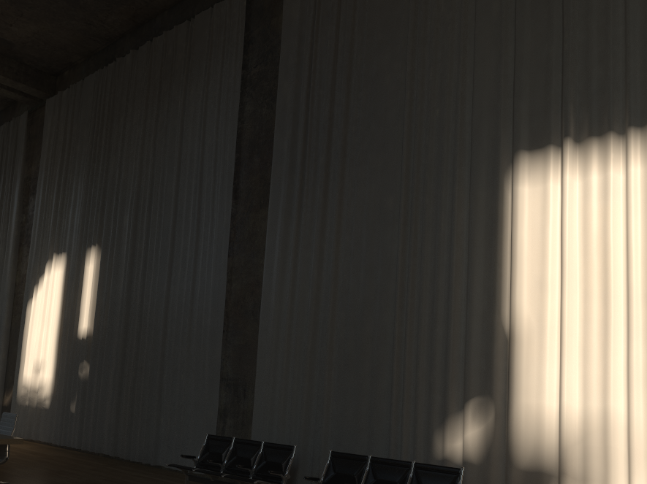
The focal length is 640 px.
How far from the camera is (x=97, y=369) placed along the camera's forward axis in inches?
504

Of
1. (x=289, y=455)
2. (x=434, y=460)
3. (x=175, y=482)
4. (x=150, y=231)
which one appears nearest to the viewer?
(x=434, y=460)

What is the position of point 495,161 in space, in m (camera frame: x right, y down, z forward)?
(2.05, -0.94, 7.90)

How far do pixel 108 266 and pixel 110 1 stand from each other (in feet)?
18.1

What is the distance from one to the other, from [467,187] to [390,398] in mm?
2843

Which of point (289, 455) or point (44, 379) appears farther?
point (44, 379)

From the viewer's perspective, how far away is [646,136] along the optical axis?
6834 mm

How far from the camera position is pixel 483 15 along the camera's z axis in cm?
849

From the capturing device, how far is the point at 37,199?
16.3 metres

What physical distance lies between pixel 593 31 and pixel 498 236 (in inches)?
96.1

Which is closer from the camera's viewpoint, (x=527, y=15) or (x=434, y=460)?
(x=434, y=460)

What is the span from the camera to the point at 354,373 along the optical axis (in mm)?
8596

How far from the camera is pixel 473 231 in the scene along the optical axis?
785 cm

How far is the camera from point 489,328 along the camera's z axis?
7443 mm

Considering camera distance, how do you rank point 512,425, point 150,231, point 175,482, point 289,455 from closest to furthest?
point 512,425, point 289,455, point 175,482, point 150,231

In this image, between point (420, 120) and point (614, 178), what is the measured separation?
8.92ft

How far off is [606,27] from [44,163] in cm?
1350

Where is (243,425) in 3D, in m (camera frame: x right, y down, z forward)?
(-1.27, 2.94, 9.99)

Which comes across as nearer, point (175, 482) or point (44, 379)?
point (175, 482)

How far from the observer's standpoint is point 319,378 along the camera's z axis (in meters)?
8.98

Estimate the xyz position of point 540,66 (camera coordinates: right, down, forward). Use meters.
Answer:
(2.51, -2.01, 7.82)

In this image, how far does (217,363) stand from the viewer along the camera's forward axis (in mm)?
10505

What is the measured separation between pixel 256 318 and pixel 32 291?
802 centimetres
